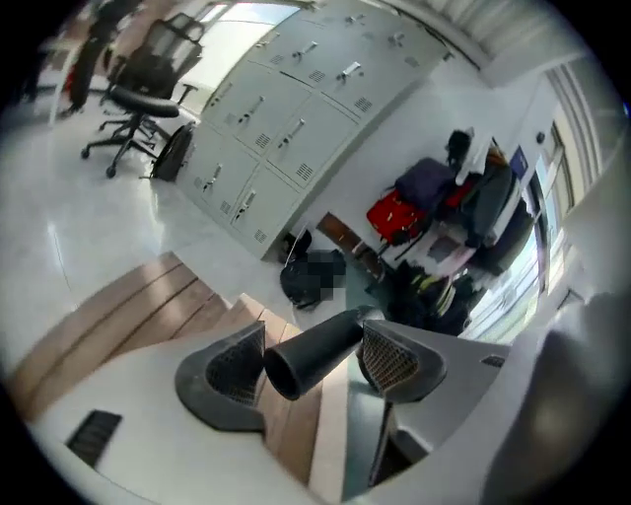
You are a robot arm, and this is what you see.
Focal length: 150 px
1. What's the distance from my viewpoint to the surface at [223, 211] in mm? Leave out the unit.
816
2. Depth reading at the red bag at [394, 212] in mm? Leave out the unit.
777
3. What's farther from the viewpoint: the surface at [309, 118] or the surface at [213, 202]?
surface at [213, 202]
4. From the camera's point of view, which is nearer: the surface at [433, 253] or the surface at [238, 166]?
surface at [238, 166]
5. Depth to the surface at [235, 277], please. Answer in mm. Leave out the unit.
712
